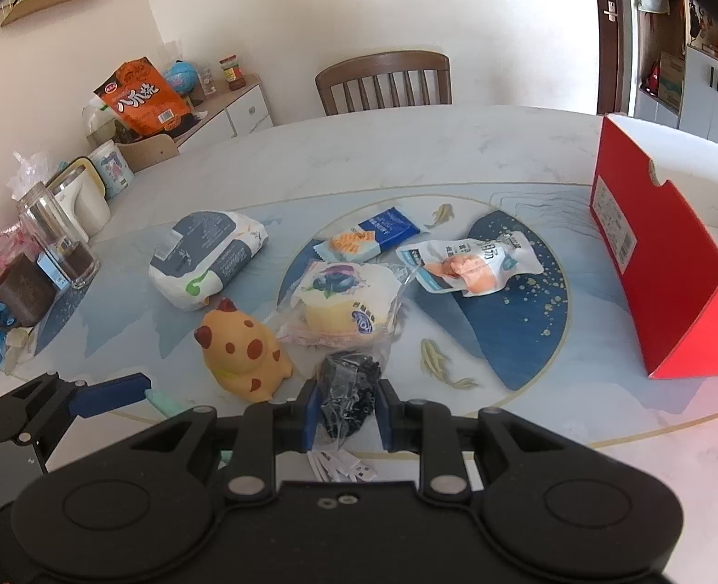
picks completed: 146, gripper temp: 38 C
Tell me the distance from the viewpoint to the point at (257, 285). Answer in a sentence. Answer: The point at (257, 285) lies at roughly 31.4 cm from the camera.
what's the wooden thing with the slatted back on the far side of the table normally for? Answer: sitting on
What's the distance from my viewpoint to the point at pixel (517, 144)? Answer in a sentence. Answer: Measured from the camera, the point at pixel (517, 144) is 41.5 cm away.
In the actual world, the point at pixel (517, 144) is how far from the point at (306, 435)? Answer in a sentence. Answer: Going straight from the point at pixel (517, 144) to the point at (306, 435) covers 47.2 cm.
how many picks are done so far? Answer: 146 picks
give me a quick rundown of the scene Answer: A gripper is reaching over a table with a blue and white pattern, with a dark item in clear plastic between its jaws. Several packaged snacks, a spotted animal figure and a blue and white soft pack are on the table, with a red box on the right. A wooden chair and a cabinet with more items on top are in the background.
what is distance of the point at (108, 422) to the camera
Answer in a sentence. Answer: From where the picture was taken, the point at (108, 422) is about 23.5 cm away.
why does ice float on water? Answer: Ice is less dense than liquid water because water expands when it freezes.
